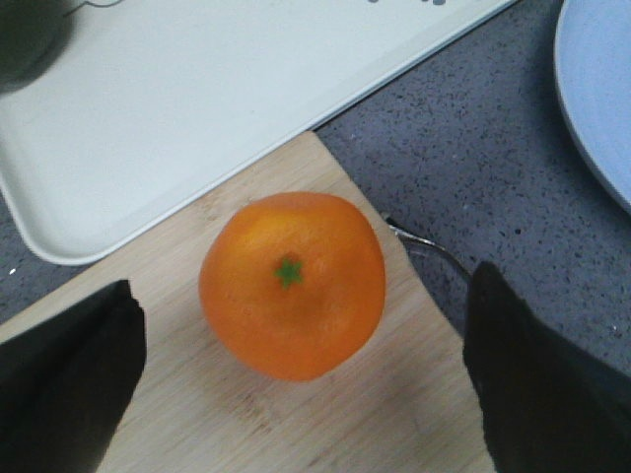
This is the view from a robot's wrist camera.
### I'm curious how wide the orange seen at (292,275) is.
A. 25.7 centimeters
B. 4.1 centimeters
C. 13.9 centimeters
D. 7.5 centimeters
D.

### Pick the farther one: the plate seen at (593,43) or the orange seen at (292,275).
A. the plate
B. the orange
A.

